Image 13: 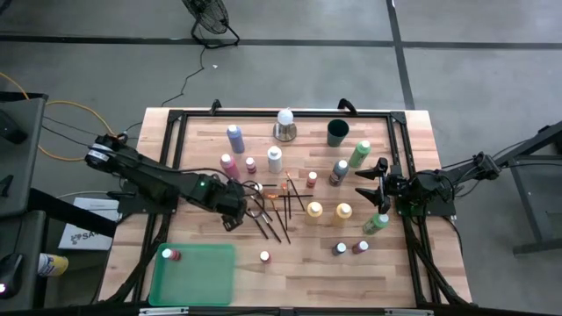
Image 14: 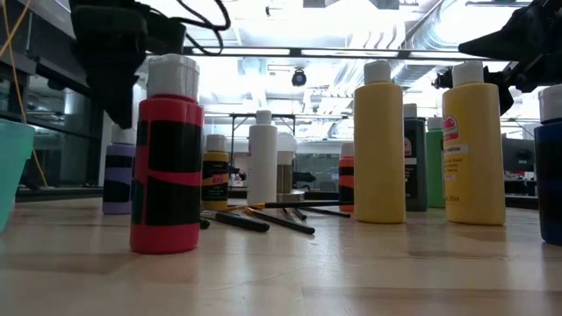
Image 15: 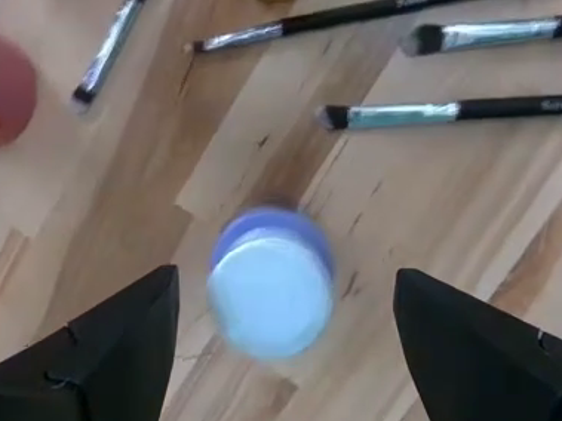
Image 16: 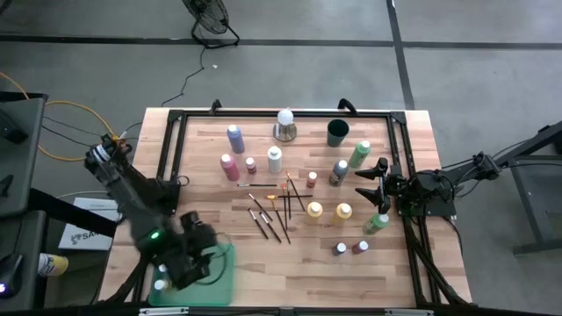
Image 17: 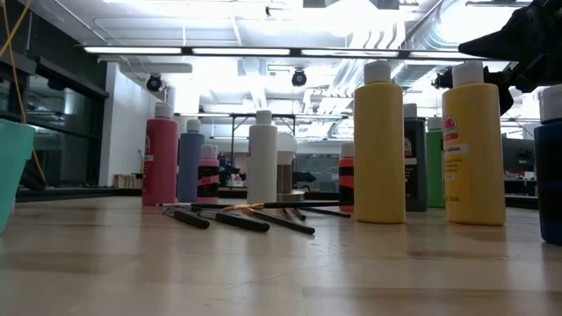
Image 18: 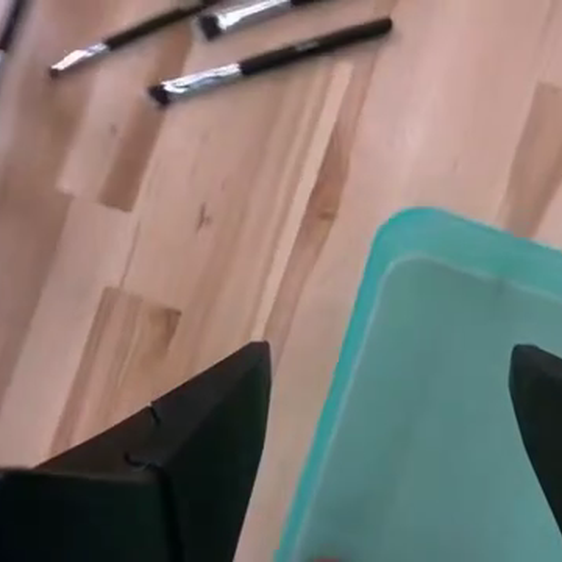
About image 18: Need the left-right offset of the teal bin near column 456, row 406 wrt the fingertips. Roughly 0.047 m right for the teal bin near column 456, row 406.
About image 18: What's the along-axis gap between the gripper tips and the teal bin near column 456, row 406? Around 0.122 m forward.
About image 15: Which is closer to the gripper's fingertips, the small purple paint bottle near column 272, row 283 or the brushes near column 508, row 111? Should be the small purple paint bottle.
